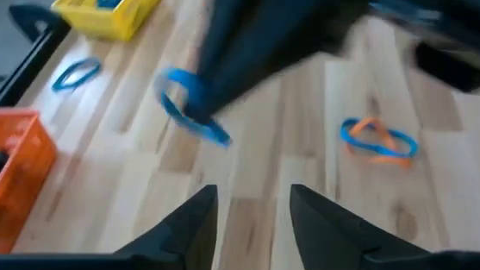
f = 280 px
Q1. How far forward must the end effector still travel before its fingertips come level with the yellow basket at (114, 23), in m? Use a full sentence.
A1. Only counting the approach direction, the yellow basket at (114, 23) is forward of the fingertip plane by 0.334 m.

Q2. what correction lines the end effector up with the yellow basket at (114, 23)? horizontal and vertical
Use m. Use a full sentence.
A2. Along its own axes, the gripper should go toward the yellow basket at (114, 23) by 0.179 m to the left and 0.089 m up.

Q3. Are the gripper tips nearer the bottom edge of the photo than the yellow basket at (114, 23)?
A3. Yes.

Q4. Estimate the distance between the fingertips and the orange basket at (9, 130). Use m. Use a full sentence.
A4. The gap between the jaw tips and the orange basket at (9, 130) is about 0.331 m.

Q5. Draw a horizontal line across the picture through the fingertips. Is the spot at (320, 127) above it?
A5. Yes.

